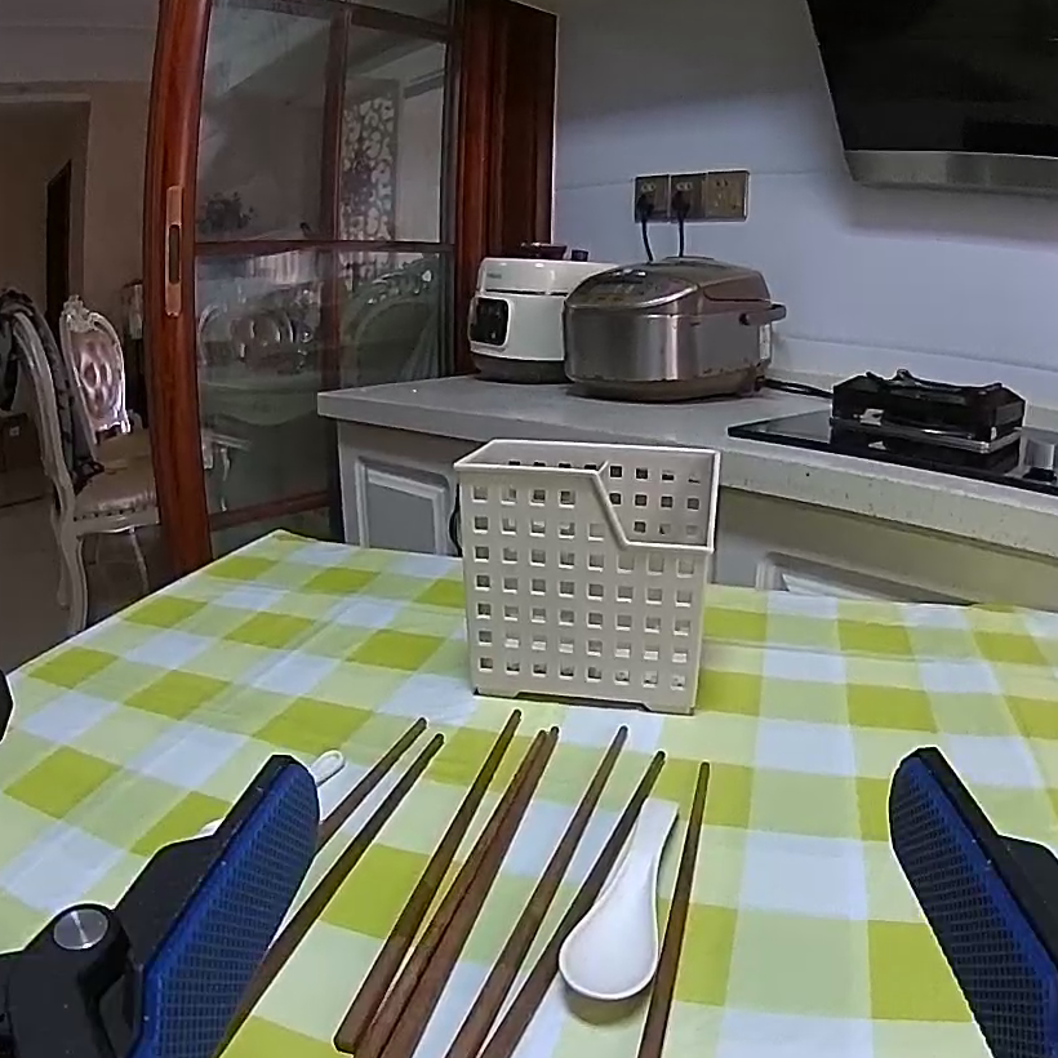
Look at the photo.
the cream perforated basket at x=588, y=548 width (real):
14.2 cm
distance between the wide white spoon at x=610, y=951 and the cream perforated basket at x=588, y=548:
23.4 cm
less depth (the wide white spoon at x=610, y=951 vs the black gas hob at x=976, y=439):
the wide white spoon
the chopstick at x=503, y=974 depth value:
27.5 cm
